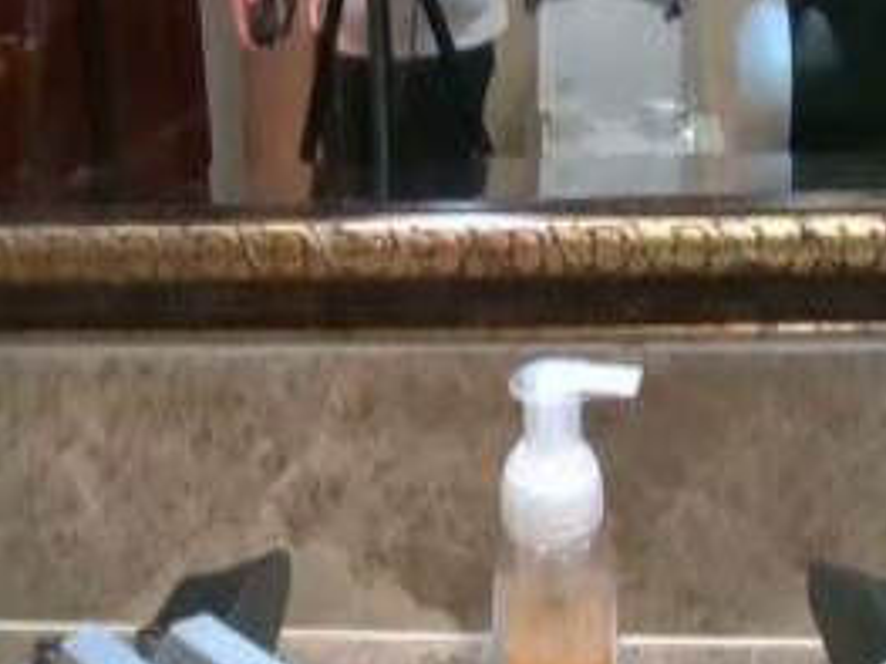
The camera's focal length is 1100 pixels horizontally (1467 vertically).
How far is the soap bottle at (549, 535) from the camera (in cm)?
45.1
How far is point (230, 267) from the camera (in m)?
0.53
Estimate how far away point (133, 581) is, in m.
0.58
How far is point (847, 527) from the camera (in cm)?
53.7
